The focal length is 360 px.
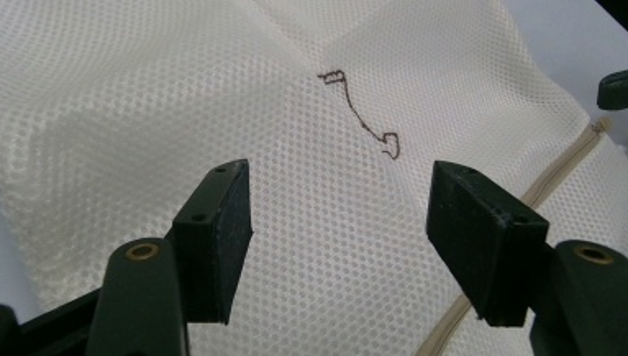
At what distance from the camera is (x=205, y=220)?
75mm

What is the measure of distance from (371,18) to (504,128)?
0.133m

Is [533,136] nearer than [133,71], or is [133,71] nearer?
[133,71]

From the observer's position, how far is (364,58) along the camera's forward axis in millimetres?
258

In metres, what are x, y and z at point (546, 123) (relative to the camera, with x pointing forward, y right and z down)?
(0.293, 0.190, -0.044)

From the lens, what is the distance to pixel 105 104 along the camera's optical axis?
0.170 m

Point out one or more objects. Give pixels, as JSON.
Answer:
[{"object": "drawing", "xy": [359, 112]}]

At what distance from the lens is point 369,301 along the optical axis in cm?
18.5

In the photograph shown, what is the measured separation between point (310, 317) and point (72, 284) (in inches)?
4.24

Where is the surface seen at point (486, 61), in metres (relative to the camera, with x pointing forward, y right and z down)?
(0.297, 0.142, -0.096)

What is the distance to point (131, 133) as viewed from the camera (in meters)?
0.172

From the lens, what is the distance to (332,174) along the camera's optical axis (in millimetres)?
200

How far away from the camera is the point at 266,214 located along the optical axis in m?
0.185

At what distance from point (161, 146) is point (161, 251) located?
0.395 ft

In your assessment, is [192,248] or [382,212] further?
[382,212]

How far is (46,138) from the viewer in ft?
0.515

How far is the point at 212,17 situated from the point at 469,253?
203 mm

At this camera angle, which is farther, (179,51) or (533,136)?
(533,136)
